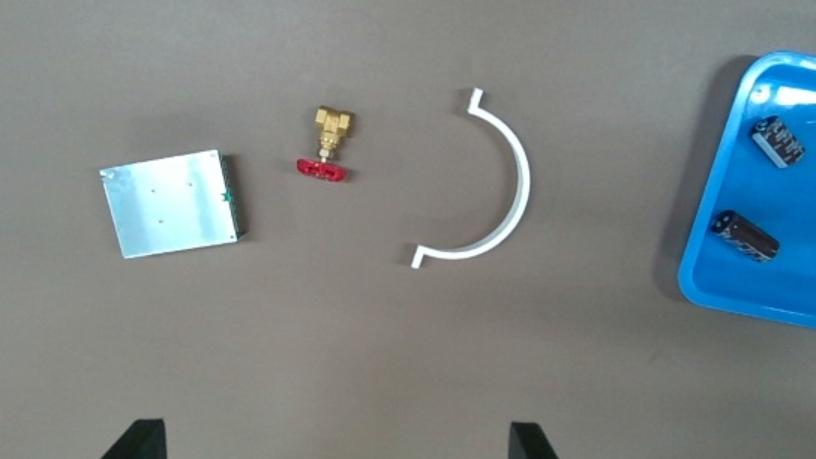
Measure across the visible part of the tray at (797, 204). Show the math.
Real size: about 26.5 cm
Edge pixels: (761, 316), (809, 55)
Size in the image = sqrt((809 - 761)^2 + (316 - 55)^2) = 265 px
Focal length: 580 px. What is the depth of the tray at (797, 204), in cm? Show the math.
Distance from the camera = focal length * real size / size in the image = 580 * 26.5 / 265 = 58.0 cm
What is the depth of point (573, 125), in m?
0.607
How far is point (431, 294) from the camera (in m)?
0.657
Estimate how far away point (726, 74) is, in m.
0.587
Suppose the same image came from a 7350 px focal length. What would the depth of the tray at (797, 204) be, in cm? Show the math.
Distance from the camera = focal length * real size / size in the image = 7350 * 26.5 / 265 = 735.0 cm
